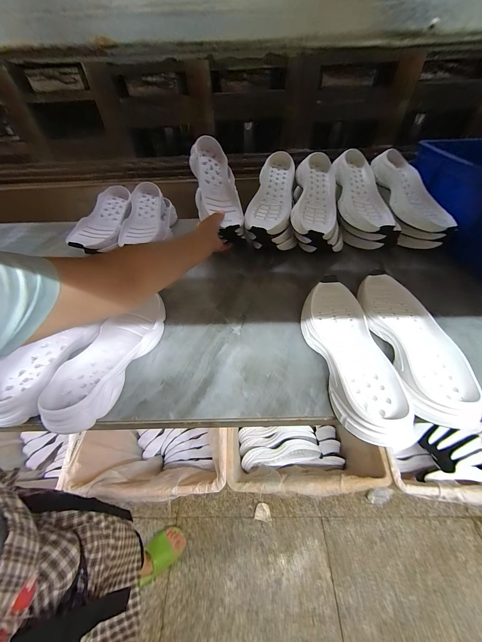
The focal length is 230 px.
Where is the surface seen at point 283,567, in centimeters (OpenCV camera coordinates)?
(16.4, 94.5, 86.9)

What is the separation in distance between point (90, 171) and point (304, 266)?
1.934 m

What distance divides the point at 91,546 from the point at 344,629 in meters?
0.951

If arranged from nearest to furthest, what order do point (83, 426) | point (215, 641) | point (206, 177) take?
point (83, 426) → point (206, 177) → point (215, 641)

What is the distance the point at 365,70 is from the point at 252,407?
6.544 feet

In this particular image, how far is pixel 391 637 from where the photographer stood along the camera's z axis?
2.486 feet

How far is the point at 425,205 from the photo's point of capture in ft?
1.877

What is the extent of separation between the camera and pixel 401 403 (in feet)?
1.007

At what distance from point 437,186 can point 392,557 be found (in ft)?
4.276

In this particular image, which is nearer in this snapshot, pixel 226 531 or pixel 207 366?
pixel 207 366

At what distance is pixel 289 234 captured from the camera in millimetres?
586

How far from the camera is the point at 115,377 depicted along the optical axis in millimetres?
350

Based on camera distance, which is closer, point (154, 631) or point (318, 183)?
point (318, 183)

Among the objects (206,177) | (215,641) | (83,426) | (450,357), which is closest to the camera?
(83,426)

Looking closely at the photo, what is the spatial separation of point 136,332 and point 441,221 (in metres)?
0.732

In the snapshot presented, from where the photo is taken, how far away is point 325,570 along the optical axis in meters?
0.855

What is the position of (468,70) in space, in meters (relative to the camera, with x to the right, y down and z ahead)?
(1.299, -1.436, 1.297)

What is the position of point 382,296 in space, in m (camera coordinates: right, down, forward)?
(0.284, -0.048, 0.456)

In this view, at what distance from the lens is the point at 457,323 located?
17.25 inches

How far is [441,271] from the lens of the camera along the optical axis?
53.9 centimetres

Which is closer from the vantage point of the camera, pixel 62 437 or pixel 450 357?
pixel 450 357

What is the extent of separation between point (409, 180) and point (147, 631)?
165.2 cm

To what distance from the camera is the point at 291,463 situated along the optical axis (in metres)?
0.860
